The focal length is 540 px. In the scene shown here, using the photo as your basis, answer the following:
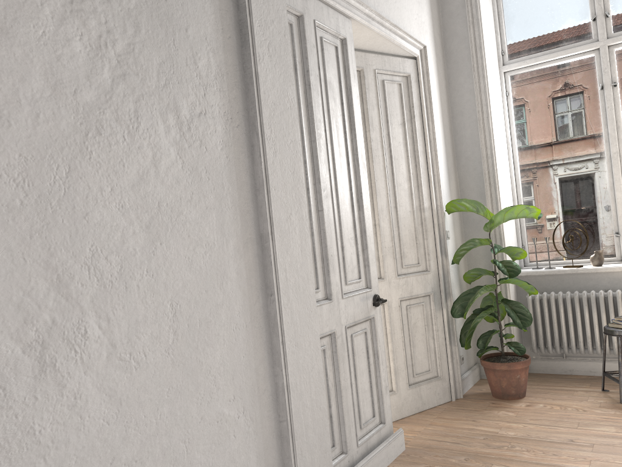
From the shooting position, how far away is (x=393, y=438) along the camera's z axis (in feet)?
11.1

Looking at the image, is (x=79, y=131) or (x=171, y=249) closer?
(x=79, y=131)

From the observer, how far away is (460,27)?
16.1ft

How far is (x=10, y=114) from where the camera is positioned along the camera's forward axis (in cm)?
157

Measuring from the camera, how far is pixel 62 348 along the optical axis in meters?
1.64

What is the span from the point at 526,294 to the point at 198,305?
3.75 metres

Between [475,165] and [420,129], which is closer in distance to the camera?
[420,129]

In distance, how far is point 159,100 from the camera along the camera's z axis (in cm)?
205

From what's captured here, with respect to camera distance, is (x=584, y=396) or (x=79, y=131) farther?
(x=584, y=396)

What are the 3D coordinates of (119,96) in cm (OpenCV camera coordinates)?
(-68, -50, 190)

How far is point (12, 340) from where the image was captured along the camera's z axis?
59.8 inches

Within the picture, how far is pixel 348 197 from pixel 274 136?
812mm

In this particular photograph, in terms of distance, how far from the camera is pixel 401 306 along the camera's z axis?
4.18 m

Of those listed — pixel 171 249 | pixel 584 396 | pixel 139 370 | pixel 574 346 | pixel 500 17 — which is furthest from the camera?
pixel 500 17

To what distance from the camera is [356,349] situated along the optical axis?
3.23 meters

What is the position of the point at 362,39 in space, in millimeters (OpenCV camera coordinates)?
(372, -1440, 3902)

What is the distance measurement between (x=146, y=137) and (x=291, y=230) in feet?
3.09

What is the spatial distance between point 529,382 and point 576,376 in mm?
438

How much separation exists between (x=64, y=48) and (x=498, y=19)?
15.0ft

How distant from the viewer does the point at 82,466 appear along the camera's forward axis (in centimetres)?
166

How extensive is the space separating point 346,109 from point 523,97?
8.39ft

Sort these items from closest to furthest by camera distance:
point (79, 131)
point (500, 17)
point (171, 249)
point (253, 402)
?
point (79, 131)
point (171, 249)
point (253, 402)
point (500, 17)

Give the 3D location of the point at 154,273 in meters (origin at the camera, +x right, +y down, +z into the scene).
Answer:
(-0.57, 0.13, 1.96)
